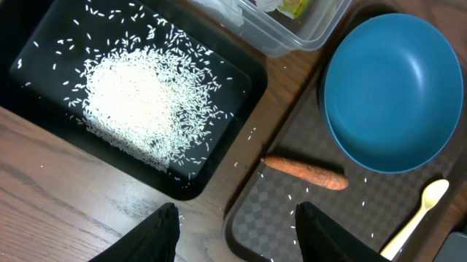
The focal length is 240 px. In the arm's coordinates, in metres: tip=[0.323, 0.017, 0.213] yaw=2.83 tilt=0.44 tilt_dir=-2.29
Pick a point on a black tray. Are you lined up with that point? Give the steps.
Black tray: at (34, 20)
Going straight down, the gripper lands at: (203, 148)
Error right in the image ≈ -0.189 m
Error up in the image ≈ 0.147 m
Image right, in the arm's axes = (cos(yaw), sin(yaw)) = (cos(2.83), sin(2.83)) = (-0.952, 0.307)
Image up, in the arm's axes = (-sin(yaw), cos(yaw)) = (-0.307, -0.952)
Move = error right × image right + error up × image up = -0.189 × (-0.952, 0.307) + 0.147 × (-0.307, -0.952) = (0.135, -0.198) m
Goal = tip + move = (0.323, 0.017) + (0.135, -0.198) = (0.458, -0.181) m
Distance to move = √(0.135² + (-0.198)²) = 0.240 m
Lined up (within 0.02 m)? 0.240 ≥ 0.02, so no
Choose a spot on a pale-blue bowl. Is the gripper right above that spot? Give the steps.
Pale-blue bowl: at (391, 98)
Going straight down, the gripper lands at: (203, 148)
Error right in the image ≈ 0.276 m
Error up in the image ≈ 0.072 m
Image right, in the arm's axes = (cos(yaw), sin(yaw)) = (cos(2.83), sin(2.83)) = (-0.952, 0.307)
Image up, in the arm's axes = (-sin(yaw), cos(yaw)) = (-0.307, -0.952)
Move = error right × image right + error up × image up = 0.276 × (-0.952, 0.307) + 0.072 × (-0.307, -0.952) = (-0.285, 0.016) m
Goal = tip + move = (0.323, 0.017) + (-0.285, 0.016) = (0.038, 0.033) m
Distance to move = √((-0.285)² + 0.016²) = 0.285 m
Lined up (within 0.02 m)? 0.285 ≥ 0.02, so no
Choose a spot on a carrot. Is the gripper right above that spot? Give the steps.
Carrot: at (318, 175)
Going straight down, the gripper lands at: (203, 148)
Error right in the image ≈ 0.150 m
Error up in the image ≈ -0.035 m
Image right, in the arm's axes = (cos(yaw), sin(yaw)) = (cos(2.83), sin(2.83)) = (-0.952, 0.307)
Image up, in the arm's axes = (-sin(yaw), cos(yaw)) = (-0.307, -0.952)
Move = error right × image right + error up × image up = 0.150 × (-0.952, 0.307) + (-0.035) × (-0.307, -0.952) = (-0.132, 0.079) m
Goal = tip + move = (0.323, 0.017) + (-0.132, 0.079) = (0.191, 0.096) m
Distance to move = √((-0.132)² + 0.079²) = 0.154 m
Lined up (within 0.02 m)? 0.154 ≥ 0.02, so no
